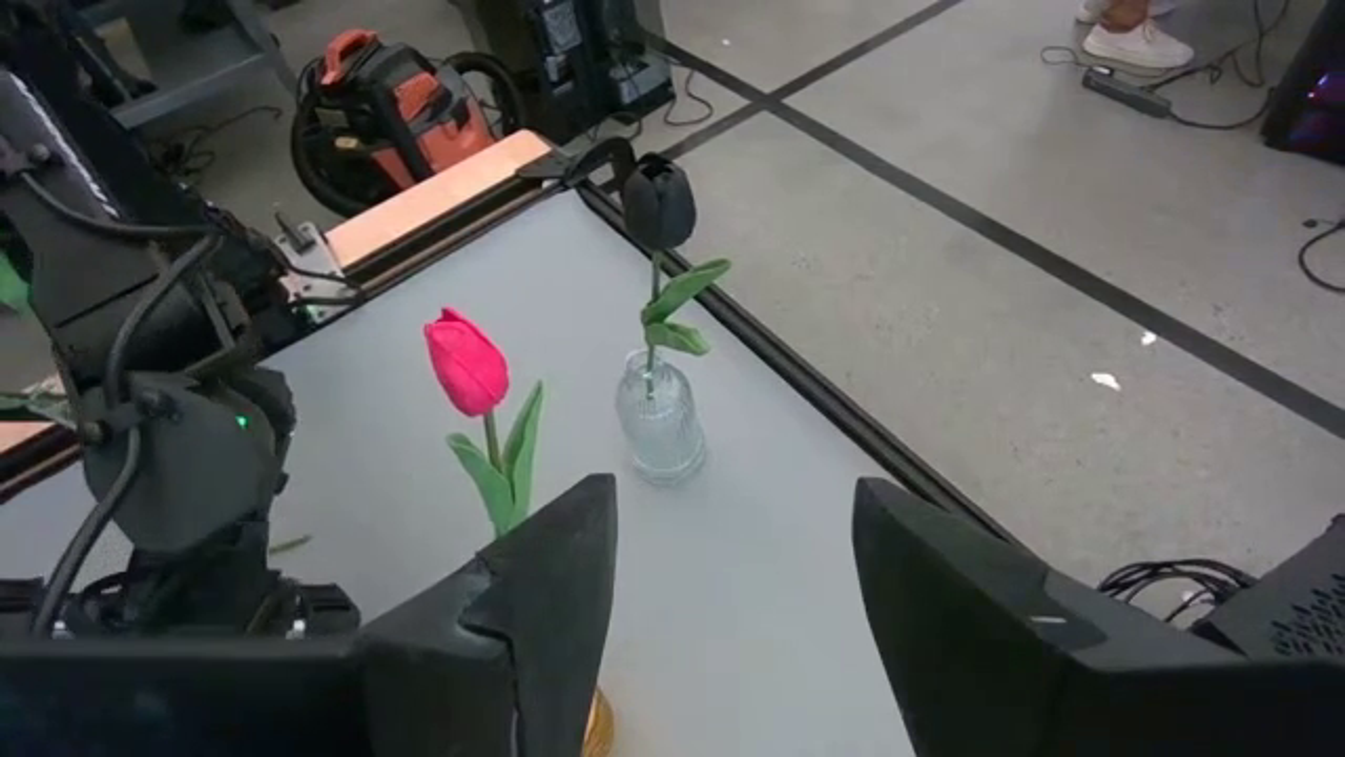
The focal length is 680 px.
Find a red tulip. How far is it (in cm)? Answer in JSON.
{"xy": [469, 364], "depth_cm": 27.5}
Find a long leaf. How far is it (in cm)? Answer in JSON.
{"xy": [679, 337], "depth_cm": 38.9}
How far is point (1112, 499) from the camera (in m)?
1.388
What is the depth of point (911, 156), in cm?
212.1
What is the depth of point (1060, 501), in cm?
140.2
